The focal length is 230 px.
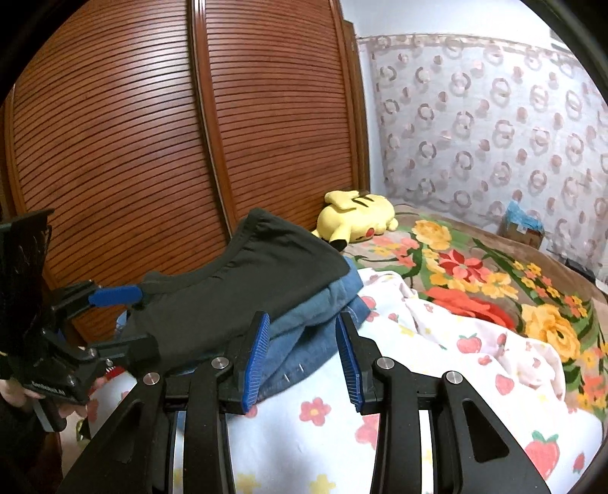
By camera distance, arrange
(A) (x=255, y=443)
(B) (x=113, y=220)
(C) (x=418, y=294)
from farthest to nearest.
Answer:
(C) (x=418, y=294), (B) (x=113, y=220), (A) (x=255, y=443)

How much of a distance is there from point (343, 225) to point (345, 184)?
337 millimetres

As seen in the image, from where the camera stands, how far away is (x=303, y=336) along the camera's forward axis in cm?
26.6

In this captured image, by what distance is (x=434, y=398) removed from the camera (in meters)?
0.063

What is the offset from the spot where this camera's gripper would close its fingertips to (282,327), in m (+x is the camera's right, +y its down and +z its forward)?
(-0.018, 0.022, 0.088)

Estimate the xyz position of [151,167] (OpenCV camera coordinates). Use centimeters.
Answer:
(-41.9, -27.1, 53.9)

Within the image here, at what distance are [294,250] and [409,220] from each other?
1030mm

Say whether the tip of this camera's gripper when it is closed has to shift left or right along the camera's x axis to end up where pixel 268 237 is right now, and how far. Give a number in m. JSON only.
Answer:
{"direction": "left", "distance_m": 0.039}

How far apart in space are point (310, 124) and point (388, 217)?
21.13 inches

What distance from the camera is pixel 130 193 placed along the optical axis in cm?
52.3

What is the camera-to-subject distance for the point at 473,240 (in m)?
0.912

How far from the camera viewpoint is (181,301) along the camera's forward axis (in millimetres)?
229

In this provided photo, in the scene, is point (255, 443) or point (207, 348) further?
point (255, 443)

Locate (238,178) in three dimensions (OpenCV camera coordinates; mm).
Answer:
(-202, -280, 734)

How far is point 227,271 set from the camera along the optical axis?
10.24 inches

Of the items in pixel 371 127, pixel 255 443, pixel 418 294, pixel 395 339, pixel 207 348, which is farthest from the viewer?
pixel 371 127

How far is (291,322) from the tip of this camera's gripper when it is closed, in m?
0.094

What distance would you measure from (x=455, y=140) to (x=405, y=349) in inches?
68.07

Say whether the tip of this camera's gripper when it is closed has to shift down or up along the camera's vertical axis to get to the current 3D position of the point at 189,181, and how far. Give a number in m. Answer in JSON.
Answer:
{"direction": "up", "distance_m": 0.287}

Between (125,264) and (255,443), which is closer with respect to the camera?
(255,443)

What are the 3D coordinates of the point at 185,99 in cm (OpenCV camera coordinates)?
(-33.6, -48.3, 51.9)

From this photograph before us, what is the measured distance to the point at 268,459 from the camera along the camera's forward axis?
0.190 meters

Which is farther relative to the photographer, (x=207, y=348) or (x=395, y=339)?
(x=395, y=339)

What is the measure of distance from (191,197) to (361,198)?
0.746 metres

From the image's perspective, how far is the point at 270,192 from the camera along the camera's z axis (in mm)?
840

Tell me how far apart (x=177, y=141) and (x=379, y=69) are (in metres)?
1.800

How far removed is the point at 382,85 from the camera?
1471mm
